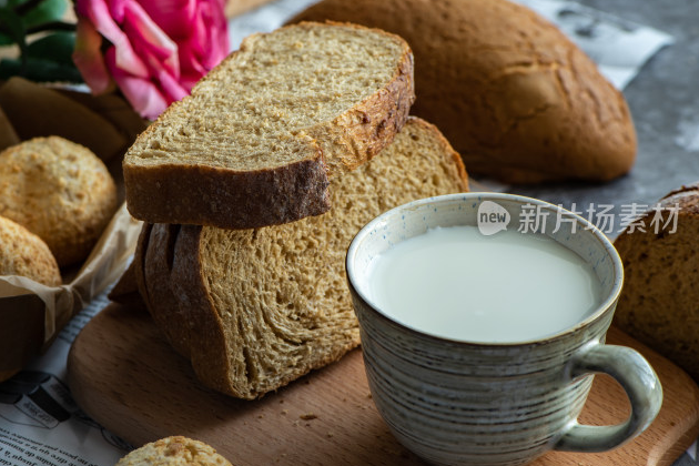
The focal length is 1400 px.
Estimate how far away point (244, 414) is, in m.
0.501
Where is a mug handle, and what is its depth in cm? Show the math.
Location: (632, 387)
Opposite edges: (595, 451), (631, 348)
Size in the image = √((631 − 595)² + (451 − 348)²) = 109 px
True size ≈ 3.3 cm
Distance from the camera = focal length × true size / size in the image = 1400 × 3.3 / 109 = 42.4 cm
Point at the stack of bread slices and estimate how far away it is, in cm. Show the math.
Location: (276, 199)
Opposite edges: (193, 368), (366, 29)
Size in the image = √((366 − 193)² + (368 − 29)²) = 381 px
True size ≈ 14.0 cm
Distance from the camera = focal length × true size / size in the image = 1400 × 14.0 / 381 = 51.4 cm
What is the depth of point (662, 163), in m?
0.686
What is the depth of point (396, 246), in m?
0.483
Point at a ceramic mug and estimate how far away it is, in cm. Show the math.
Location: (493, 375)
Opposite edges: (348, 282), (641, 431)
Size in the image = √((641 − 348)² + (431 − 282)²) = 329 px
True size ≈ 10.5 cm
Distance from the camera = focal length × true size / size in the image = 1400 × 10.5 / 329 = 44.7 cm
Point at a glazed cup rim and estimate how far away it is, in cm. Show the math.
Location: (485, 196)
Opposite edges: (345, 256), (622, 279)
Size in the image = √((622 − 345)² + (279 − 256)²) = 278 px
True size ≈ 9.0 cm
Distance from the camera = focal length × true size / size in the image = 1400 × 9.0 / 278 = 45.3 cm
